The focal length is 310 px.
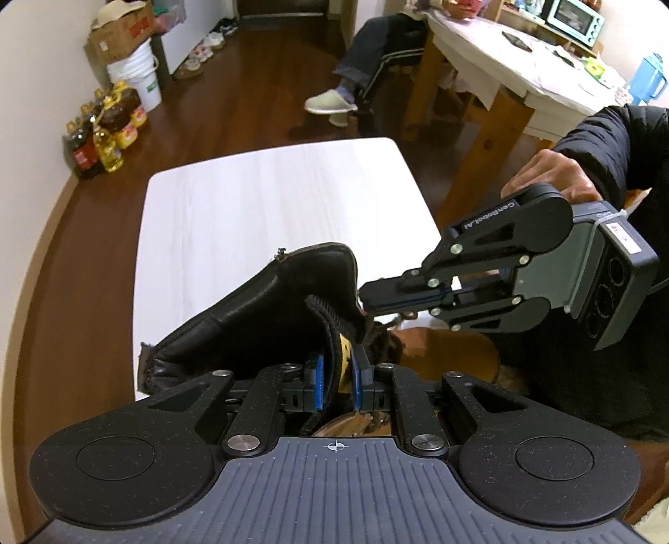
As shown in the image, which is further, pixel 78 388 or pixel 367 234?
pixel 78 388

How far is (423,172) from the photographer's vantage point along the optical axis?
4.421 feet

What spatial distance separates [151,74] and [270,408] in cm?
215.2

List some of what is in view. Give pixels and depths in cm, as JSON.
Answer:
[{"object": "white table", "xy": [251, 209], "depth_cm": 39.7}]

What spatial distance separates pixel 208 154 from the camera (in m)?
1.344

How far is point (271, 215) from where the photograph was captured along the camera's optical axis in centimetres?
39.4

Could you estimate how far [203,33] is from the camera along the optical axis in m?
1.878

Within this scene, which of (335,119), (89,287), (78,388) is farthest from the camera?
(335,119)

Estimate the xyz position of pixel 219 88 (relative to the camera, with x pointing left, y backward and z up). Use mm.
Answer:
(746, -1647, 1194)

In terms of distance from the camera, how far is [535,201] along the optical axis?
142 mm

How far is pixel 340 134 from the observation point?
56.76 inches

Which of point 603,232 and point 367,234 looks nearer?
point 603,232

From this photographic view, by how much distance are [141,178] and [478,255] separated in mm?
1576

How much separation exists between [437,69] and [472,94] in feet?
1.898

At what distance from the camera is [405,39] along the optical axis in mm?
1128

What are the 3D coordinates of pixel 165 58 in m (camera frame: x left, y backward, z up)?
(1.115, -1.447, 1.414)

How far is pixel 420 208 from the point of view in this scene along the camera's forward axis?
0.421m

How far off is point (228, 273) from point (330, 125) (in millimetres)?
1355
